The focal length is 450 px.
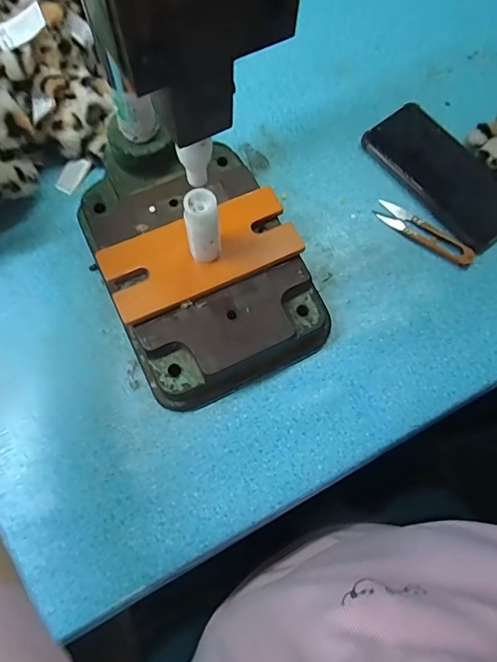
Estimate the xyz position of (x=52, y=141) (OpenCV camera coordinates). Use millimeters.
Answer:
(-191, -184, 439)

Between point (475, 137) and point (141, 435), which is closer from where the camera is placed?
point (141, 435)

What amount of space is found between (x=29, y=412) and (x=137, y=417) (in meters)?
0.09

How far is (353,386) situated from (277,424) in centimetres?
7.5

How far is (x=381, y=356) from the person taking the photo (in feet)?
1.33

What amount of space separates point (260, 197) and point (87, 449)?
257 millimetres

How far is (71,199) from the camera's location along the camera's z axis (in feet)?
1.45

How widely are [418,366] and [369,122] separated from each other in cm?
27.4

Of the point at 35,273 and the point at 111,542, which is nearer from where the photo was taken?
the point at 111,542

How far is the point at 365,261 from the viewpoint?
43.3 centimetres

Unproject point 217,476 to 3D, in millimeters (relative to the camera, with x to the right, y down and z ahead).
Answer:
(-26, 118, 366)

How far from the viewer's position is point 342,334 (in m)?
0.41

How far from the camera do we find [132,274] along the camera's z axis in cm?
37.0

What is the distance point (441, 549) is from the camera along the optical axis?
11.09 inches

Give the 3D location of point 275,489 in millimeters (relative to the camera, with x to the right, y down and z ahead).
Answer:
(22, 128, 365)

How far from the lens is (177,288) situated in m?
0.37

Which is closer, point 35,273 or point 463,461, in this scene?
point 35,273

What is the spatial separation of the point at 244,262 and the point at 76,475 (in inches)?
8.63

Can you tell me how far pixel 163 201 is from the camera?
39.5cm

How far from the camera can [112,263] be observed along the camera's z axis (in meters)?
0.37

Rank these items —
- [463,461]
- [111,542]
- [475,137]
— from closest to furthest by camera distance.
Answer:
[111,542], [475,137], [463,461]

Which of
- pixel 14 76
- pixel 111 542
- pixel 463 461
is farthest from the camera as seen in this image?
pixel 463 461

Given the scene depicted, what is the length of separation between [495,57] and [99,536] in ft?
2.12
